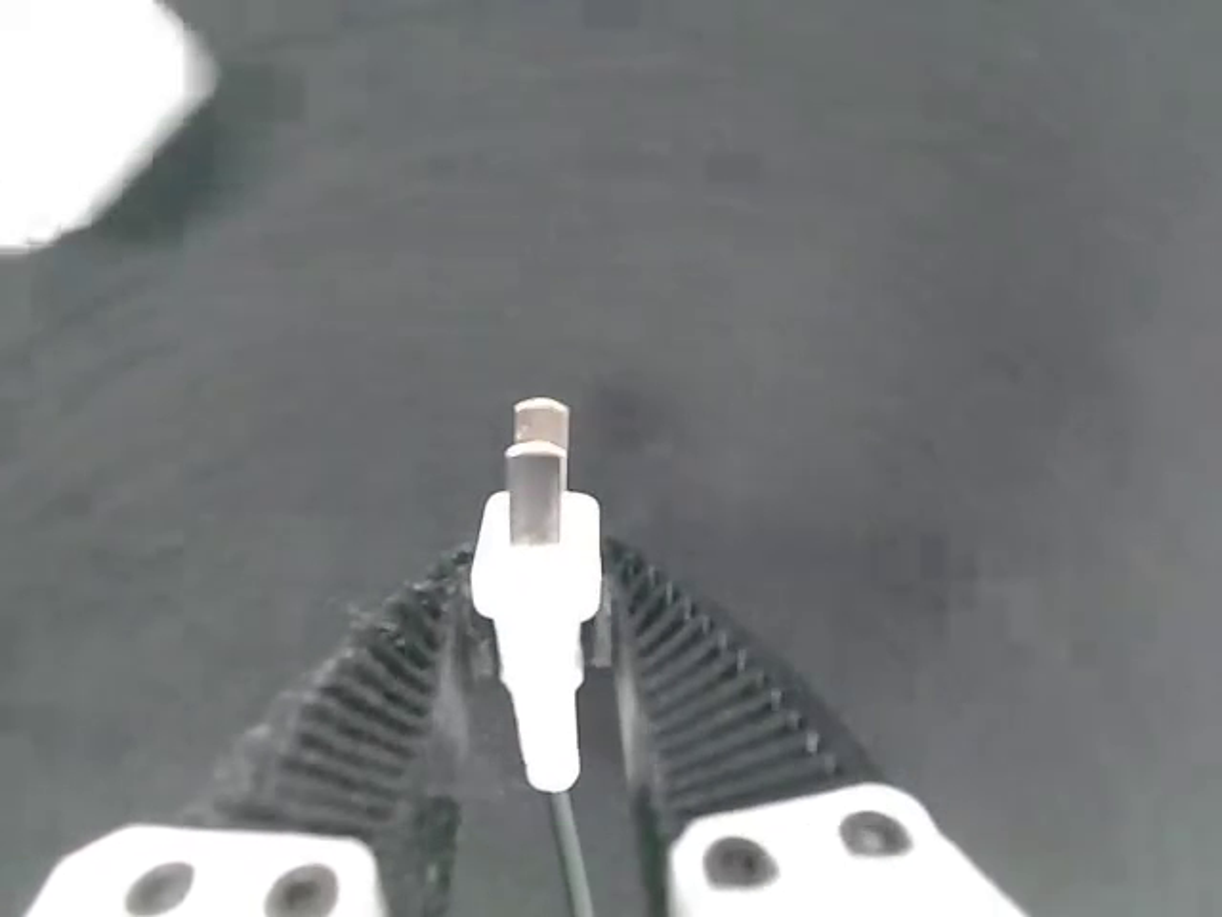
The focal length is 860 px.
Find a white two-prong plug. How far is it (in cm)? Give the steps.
Pixel: (537, 574)
Endpoints: (472, 595), (600, 595)
Span in pixels = 600 − 472 = 128 px
Actual span ≈ 1.7 cm
Distance from the camera = focal length × actual span / span in pixels = 860 × 1.7 / 128 = 11.4 cm
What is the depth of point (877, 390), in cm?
13.9
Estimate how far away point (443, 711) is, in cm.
9.5
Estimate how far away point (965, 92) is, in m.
0.129
